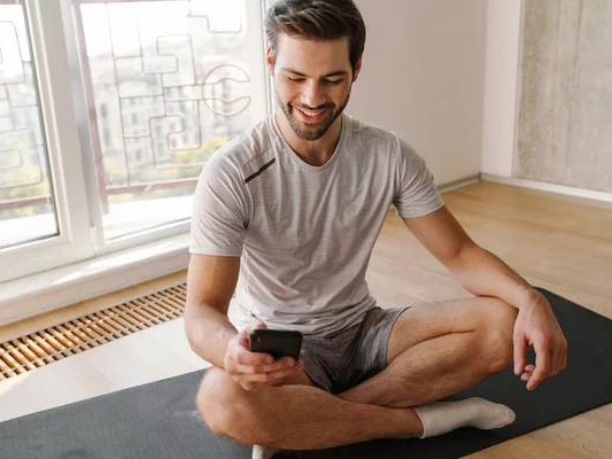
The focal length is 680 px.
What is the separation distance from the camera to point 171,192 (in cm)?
299

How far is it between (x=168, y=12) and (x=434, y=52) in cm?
152

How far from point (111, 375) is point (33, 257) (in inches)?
29.1

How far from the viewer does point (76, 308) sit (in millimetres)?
2482

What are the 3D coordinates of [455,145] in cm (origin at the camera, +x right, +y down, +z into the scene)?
(85, -48, 387)

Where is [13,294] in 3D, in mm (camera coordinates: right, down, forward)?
(-1003, 222, 2346)

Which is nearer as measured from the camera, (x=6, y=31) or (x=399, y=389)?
(x=399, y=389)

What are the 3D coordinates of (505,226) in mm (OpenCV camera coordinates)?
(943, -14, 3187)

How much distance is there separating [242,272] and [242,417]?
0.38 m

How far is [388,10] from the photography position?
334cm

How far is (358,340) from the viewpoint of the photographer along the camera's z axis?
162 cm

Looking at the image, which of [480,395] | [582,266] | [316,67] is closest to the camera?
[316,67]

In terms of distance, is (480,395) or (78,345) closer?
(480,395)

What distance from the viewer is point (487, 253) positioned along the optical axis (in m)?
1.59

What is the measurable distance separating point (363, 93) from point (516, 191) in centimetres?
109

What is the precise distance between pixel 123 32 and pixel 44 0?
367 mm

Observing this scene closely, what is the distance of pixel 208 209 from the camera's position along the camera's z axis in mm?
1437

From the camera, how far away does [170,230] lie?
2.91 m

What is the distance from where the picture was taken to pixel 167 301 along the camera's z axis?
253 centimetres

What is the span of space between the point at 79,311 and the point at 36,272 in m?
0.24

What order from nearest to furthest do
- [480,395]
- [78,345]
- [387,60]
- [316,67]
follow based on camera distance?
1. [316,67]
2. [480,395]
3. [78,345]
4. [387,60]

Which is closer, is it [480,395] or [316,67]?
[316,67]

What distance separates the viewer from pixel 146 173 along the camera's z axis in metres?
2.88
